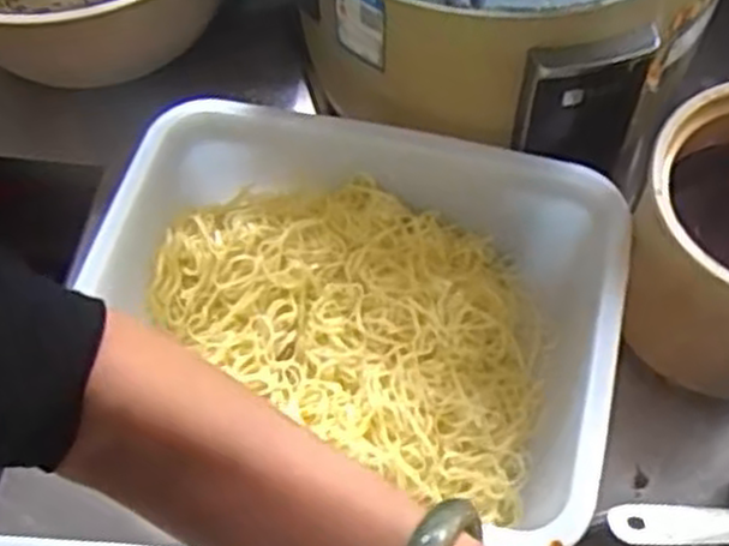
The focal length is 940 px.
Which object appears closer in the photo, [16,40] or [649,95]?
[649,95]

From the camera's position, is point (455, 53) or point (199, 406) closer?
point (199, 406)

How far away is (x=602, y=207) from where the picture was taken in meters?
0.613

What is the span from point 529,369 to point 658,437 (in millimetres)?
109

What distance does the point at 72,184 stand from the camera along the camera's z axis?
81.1cm

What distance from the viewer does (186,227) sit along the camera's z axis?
668mm

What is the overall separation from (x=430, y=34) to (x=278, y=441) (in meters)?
0.366

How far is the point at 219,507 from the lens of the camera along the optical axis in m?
0.344

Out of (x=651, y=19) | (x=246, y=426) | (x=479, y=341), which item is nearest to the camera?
(x=246, y=426)

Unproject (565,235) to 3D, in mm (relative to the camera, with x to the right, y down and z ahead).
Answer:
(139, -26, 649)

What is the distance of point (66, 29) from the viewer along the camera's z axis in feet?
2.322

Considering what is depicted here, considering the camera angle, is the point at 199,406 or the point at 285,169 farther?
the point at 285,169

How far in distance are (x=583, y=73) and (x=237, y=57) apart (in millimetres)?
346

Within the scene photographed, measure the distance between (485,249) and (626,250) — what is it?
0.388 feet

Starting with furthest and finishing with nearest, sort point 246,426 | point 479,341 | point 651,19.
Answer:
point 479,341
point 651,19
point 246,426

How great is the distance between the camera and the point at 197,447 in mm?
346

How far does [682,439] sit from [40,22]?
22.13 inches

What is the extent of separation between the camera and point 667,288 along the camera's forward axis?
0.624 metres

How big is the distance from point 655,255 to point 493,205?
11.8cm

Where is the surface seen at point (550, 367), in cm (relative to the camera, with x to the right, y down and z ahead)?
(13.0, 6.6, 66.0)

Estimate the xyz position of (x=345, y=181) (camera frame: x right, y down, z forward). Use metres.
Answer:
(-0.014, -0.067, 0.682)

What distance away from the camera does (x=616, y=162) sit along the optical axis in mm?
662

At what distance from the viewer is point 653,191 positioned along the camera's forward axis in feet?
1.885
